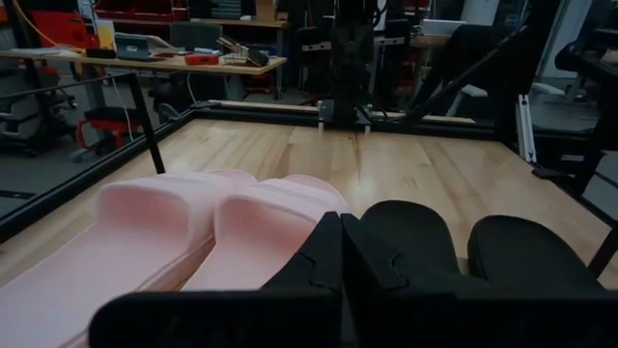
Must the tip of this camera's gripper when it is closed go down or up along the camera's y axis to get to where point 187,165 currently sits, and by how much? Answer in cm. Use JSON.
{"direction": "up", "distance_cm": 3.9}

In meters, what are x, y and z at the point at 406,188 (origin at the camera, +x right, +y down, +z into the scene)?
(0.156, 0.019, 0.514)

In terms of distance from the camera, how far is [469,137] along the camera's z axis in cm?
77.5

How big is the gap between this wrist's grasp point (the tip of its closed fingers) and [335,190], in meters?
0.217

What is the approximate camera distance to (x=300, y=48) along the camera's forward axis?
1.794ft

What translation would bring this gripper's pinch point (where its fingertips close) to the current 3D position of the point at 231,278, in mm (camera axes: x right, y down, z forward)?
(-63, 48, 96)

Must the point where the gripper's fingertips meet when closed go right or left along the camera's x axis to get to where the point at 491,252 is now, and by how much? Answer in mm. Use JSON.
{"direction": "right", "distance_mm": 143}

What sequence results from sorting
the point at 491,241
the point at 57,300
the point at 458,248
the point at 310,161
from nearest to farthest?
the point at 57,300 < the point at 491,241 < the point at 458,248 < the point at 310,161

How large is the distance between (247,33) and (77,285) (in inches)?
208.55

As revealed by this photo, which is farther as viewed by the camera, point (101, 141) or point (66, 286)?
point (101, 141)

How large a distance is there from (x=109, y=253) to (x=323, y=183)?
0.205 meters

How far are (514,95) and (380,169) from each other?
39.7cm

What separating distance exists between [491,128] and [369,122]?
1.056 feet

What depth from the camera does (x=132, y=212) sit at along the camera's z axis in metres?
0.249

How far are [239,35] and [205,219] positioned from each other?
5.236m

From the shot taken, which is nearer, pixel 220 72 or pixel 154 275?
pixel 154 275

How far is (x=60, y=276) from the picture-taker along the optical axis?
0.198m

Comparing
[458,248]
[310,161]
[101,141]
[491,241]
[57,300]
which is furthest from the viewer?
[101,141]

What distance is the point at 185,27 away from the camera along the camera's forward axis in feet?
9.318

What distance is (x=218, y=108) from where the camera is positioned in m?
0.854

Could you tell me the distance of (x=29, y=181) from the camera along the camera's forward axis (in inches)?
94.22

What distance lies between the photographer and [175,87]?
2.882m

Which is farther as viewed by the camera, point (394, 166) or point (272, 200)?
point (394, 166)

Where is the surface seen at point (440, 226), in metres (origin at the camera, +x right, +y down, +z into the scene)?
(0.118, 0.045, 0.283)

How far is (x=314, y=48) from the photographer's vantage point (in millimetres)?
541

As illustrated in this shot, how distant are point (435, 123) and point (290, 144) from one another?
1.331 ft

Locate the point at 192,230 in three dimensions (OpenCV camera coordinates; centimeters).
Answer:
(-9.3, 4.2, 24.4)
